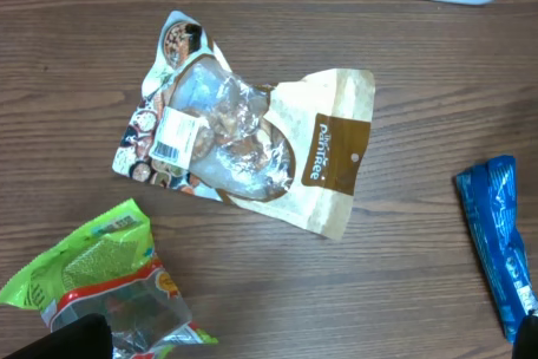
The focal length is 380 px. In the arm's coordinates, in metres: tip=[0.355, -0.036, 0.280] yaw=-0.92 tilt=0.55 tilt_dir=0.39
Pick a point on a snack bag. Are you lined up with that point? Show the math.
Snack bag: at (251, 147)
Spot straight below the gripper: (260, 256)
Error right in the picture ≈ -0.011 m
Error up in the picture ≈ 0.103 m
Picture right, in the arm's axes = (cos(yaw), sin(yaw)) = (cos(-0.92), sin(-0.92)) = (0.606, -0.796)
Picture up, in the arm's axes = (-sin(yaw), cos(yaw)) = (0.796, 0.606)
Move = error right × picture right + error up × picture up = -0.011 × (0.606, -0.796) + 0.103 × (0.796, 0.606) = (0.075, 0.071) m
New position = tip + move = (0.355, -0.036) + (0.075, 0.071) = (0.430, 0.035) m
Distance to move = √(0.075² + 0.071²) = 0.103 m
Lined up (within 0.02 m)? 0.103 ≥ 0.02, so no
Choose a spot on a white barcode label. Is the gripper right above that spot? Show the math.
White barcode label: at (172, 142)
Spot straight below the gripper: (260, 256)
Error right in the picture ≈ -0.081 m
Error up in the picture ≈ 0.103 m
Picture right, in the arm's axes = (cos(yaw), sin(yaw)) = (cos(-0.92), sin(-0.92)) = (0.606, -0.796)
Picture up, in the arm's axes = (-sin(yaw), cos(yaw)) = (0.796, 0.606)
Move = error right × picture right + error up × picture up = -0.081 × (0.606, -0.796) + 0.103 × (0.796, 0.606) = (0.033, 0.127) m
New position = tip + move = (0.355, -0.036) + (0.033, 0.127) = (0.388, 0.091) m
Distance to move = √(0.033² + 0.127²) = 0.131 m
Lined up (within 0.02 m)? 0.131 ≥ 0.02, so no
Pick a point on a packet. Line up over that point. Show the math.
Packet: at (485, 181)
Spot straight below the gripper: (260, 256)
Error right in the picture ≈ 0.222 m
Error up in the picture ≈ 0.077 m
Picture right, in the arm's axes = (cos(yaw), sin(yaw)) = (cos(-0.92), sin(-0.92)) = (0.606, -0.796)
Picture up, in the arm's axes = (-sin(yaw), cos(yaw)) = (0.796, 0.606)
Move = error right × picture right + error up × picture up = 0.222 × (0.606, -0.796) + 0.077 × (0.796, 0.606) = (0.196, -0.130) m
New position = tip + move = (0.355, -0.036) + (0.196, -0.130) = (0.551, -0.166) m
Distance to move = √(0.196² + (-0.130)²) = 0.235 m
Lined up before the move (within 0.02 m)? 0.235 ≥ 0.02, so no
